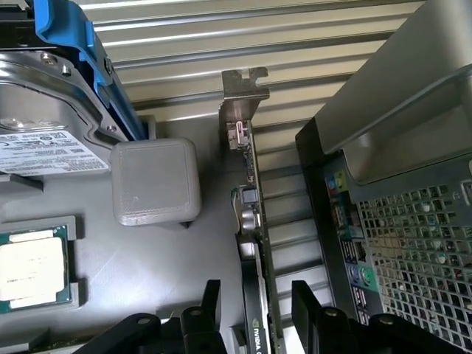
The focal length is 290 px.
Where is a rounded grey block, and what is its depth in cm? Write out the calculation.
Pixel: (155, 181)
Endpoints: (112, 185), (198, 178)
Apparent size = √((198 − 112)² + (185 − 178)²) = 86 px
Actual size ≈ 2.8 cm
Distance = focal length × actual size ÷ apparent size = 290 × 2.8 ÷ 86 = 9.4 cm
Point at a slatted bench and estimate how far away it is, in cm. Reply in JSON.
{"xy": [259, 44], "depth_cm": 27.6}
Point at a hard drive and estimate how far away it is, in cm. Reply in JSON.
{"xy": [45, 110], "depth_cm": 11.7}
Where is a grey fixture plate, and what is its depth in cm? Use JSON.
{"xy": [169, 273], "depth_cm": 22.2}
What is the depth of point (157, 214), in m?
0.095
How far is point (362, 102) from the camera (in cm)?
15.1
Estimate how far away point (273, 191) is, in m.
0.251
